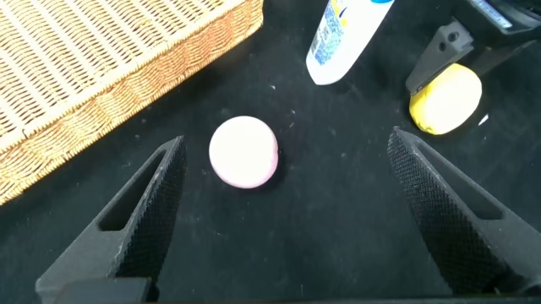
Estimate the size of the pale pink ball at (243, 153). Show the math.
Physical span ≈ 6.6 cm
Endpoints: (243, 116), (243, 187)
Span in pixels = 187 − 116 = 71 px
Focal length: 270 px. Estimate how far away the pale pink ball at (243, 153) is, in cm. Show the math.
Distance = focal length × physical span / span in pixels = 270 × 6.6 / 71 = 25.1 cm
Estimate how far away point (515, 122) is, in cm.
33.8
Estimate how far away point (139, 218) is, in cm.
7.5
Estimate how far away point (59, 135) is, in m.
0.234
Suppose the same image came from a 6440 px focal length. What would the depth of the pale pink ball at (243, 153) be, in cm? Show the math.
Distance = focal length × physical span / span in pixels = 6440 × 6.6 / 71 = 598.6 cm
